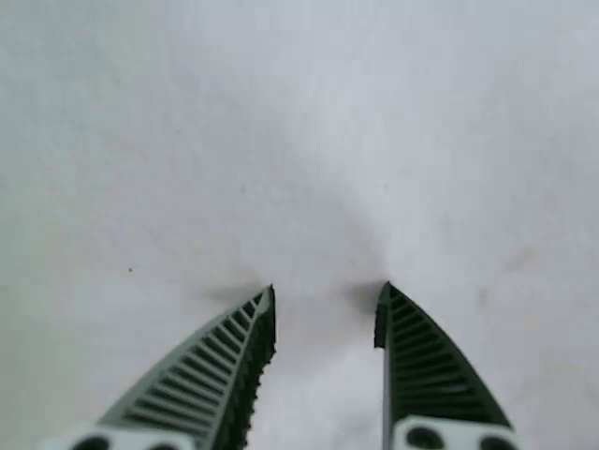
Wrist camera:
* **the white counter near x=282, y=141 range from camera (inches):** 4.4
* **the surface at x=6, y=315 distance from viewpoint (inches):** 4.9
* **true distance the surface at x=68, y=318 to the white counter near x=282, y=141 (inches):** 3.2
* **the surface at x=14, y=192 depth (from camera) (inches):** 4.6
* **the surface at x=68, y=318 distance from viewpoint (inches):** 4.9
* **the surface at x=489, y=332 observed depth (inches):** 4.9
* **range to the surface at x=305, y=330 (inches):** 4.9
* **the surface at x=482, y=274 camera range (inches):** 4.8
